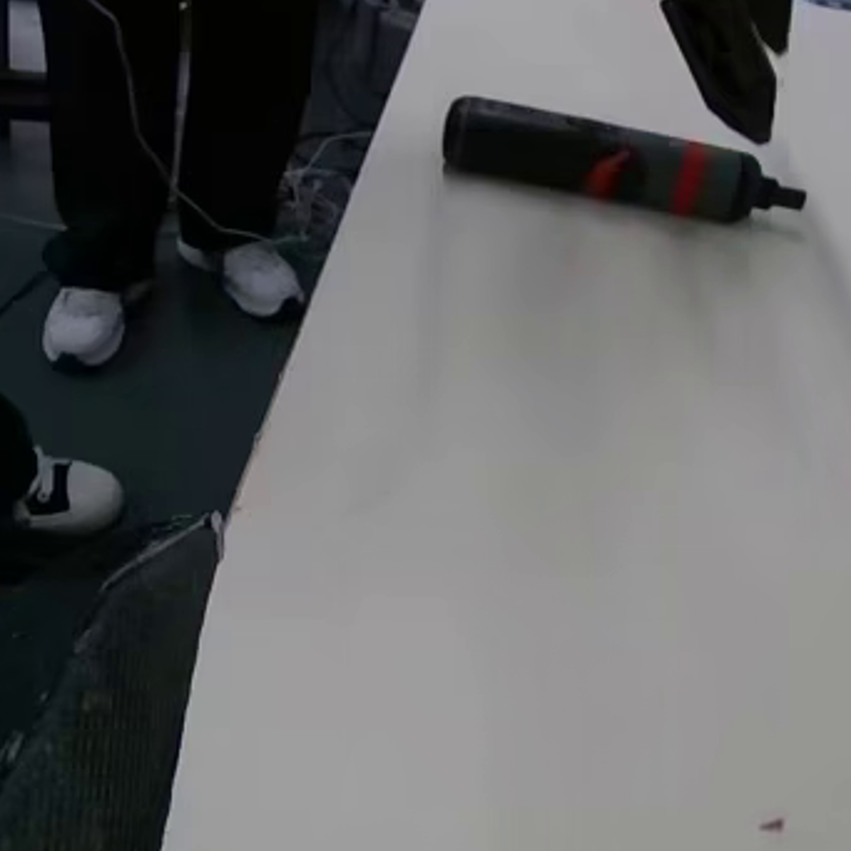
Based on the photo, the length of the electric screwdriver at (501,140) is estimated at 16.8 cm.
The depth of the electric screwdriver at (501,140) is 44.7 cm.
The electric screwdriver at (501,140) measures 3.2 cm across.
